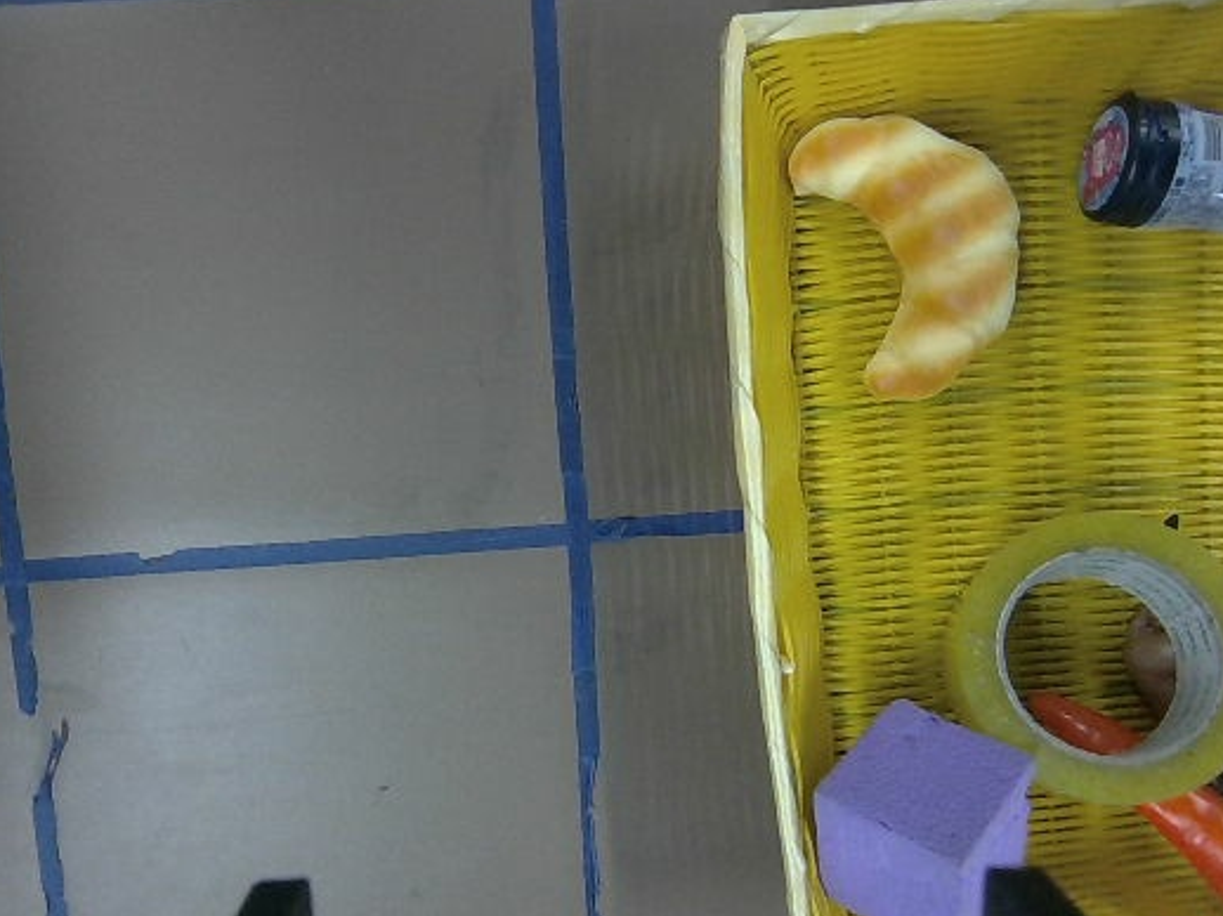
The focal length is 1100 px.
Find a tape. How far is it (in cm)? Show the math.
Position in the image: (1117, 548)
Edges: (1031, 754), (1205, 548)
Size in the image = √((1205 − 1031)² + (754 − 548)²) = 270 px
Real size ≈ 10.3 cm
Depth = focal length × real size / size in the image = 1100 × 10.3 / 270 = 42.0 cm
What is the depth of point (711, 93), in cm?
45.6
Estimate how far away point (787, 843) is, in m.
0.42
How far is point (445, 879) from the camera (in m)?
0.50
